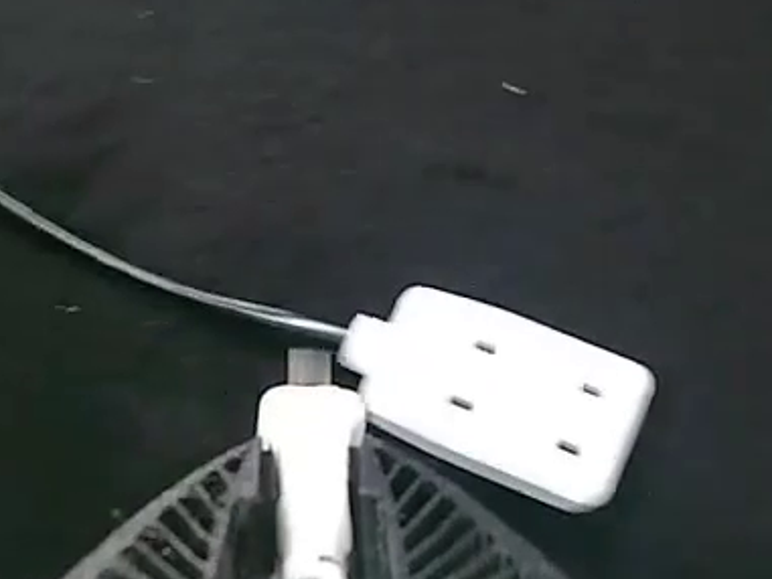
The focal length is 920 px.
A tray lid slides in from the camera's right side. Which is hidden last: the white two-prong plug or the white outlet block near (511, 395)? The white two-prong plug
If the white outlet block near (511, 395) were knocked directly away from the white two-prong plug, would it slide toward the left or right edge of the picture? Right
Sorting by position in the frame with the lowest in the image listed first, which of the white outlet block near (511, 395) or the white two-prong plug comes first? The white two-prong plug
